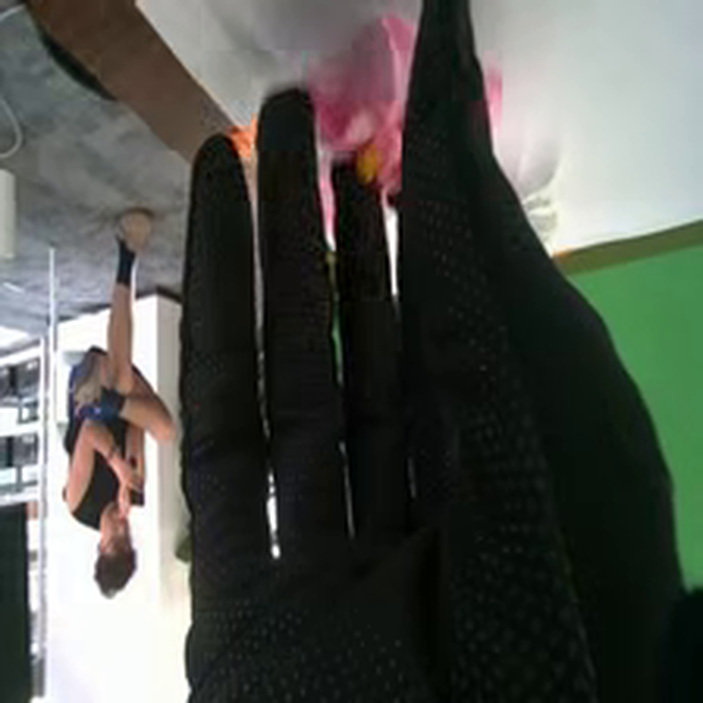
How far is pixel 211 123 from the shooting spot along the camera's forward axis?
0.132m

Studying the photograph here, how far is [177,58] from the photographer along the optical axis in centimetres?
10.5

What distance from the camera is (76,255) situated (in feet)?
7.049

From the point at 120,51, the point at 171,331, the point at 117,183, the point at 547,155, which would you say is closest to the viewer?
the point at 120,51

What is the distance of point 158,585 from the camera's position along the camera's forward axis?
8.321ft

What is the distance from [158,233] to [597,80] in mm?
2344

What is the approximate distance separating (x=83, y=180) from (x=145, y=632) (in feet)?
5.759

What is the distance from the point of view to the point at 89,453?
77.81 inches

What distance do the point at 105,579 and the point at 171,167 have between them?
50.78 inches

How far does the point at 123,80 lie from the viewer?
0.111 m

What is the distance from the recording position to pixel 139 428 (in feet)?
6.776

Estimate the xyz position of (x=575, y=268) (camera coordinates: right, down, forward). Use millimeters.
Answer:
(224, -46, 357)

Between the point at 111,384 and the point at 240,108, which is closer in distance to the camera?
the point at 240,108

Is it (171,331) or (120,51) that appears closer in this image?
(120,51)

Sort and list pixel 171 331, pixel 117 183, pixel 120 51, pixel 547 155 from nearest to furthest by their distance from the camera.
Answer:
pixel 120 51
pixel 547 155
pixel 117 183
pixel 171 331

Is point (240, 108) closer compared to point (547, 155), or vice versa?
point (240, 108)

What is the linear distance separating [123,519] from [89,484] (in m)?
0.246

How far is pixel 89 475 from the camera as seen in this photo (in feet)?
6.550

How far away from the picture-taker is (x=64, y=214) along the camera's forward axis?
1.826 metres

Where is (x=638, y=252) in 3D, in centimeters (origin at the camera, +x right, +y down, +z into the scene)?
(27.8, -5.3, 34.4)

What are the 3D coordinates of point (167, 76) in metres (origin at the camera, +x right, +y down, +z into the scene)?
(-0.059, -0.049, 0.112)

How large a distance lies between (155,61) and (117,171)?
191.1cm

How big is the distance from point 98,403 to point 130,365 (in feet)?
0.619
